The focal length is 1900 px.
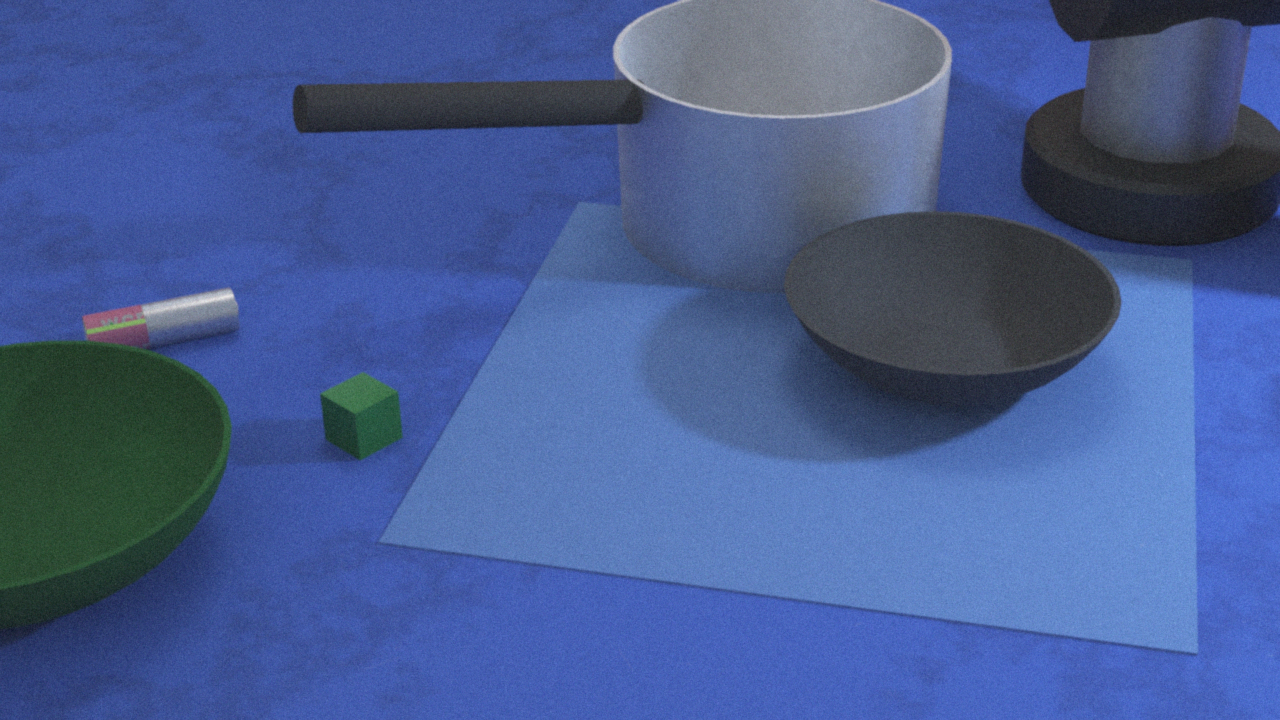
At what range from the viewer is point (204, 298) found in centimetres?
90.3

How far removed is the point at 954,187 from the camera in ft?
3.403

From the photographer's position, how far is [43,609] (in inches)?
27.09

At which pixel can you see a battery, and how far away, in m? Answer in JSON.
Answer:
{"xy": [166, 320], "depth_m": 0.894}

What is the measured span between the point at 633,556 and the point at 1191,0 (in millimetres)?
404

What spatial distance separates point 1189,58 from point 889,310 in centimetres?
20.4

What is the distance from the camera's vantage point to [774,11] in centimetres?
103.4

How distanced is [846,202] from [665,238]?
0.310ft

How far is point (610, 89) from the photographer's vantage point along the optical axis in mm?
917

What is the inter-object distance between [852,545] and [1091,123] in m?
0.343

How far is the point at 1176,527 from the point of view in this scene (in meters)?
0.769

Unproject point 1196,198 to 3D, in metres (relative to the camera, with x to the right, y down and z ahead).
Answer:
(0.280, -0.081, 0.958)

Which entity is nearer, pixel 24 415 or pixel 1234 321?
pixel 24 415

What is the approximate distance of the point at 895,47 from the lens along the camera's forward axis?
1.012m

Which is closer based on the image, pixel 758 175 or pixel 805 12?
pixel 758 175

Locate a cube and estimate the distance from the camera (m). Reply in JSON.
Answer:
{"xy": [361, 415], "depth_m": 0.812}

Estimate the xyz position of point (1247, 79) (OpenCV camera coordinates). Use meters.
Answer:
(0.369, -0.170, 1.156)

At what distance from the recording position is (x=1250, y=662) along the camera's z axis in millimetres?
700

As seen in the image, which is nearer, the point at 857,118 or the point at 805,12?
the point at 857,118
